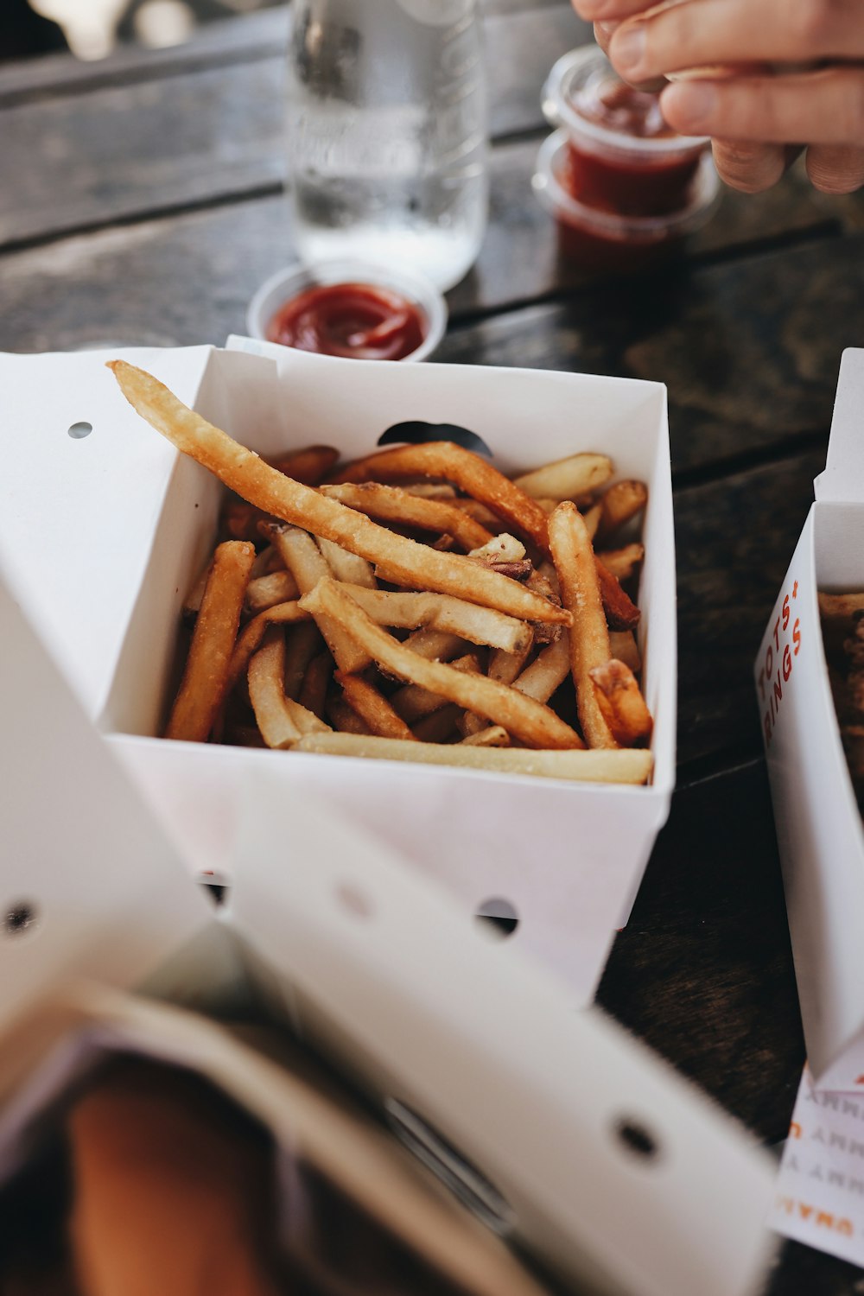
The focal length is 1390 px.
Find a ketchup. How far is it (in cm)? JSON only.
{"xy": [350, 323], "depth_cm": 44.7}
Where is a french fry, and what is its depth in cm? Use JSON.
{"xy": [323, 508], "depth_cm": 34.1}
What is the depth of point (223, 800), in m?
0.31
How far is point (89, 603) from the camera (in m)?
0.32
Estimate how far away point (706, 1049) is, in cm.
33.0
